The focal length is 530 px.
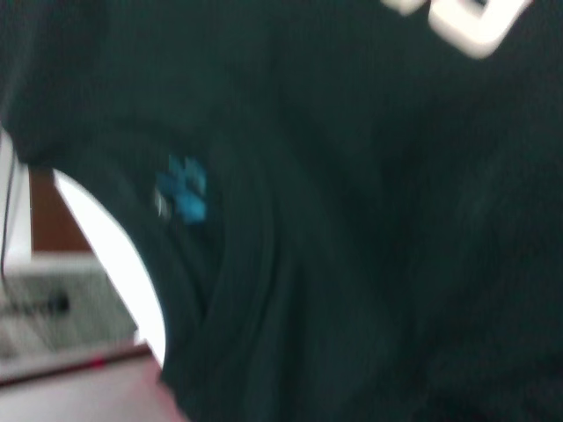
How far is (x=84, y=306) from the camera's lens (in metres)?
1.032

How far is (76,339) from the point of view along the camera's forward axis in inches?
39.64

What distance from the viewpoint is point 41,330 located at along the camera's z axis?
1071 mm
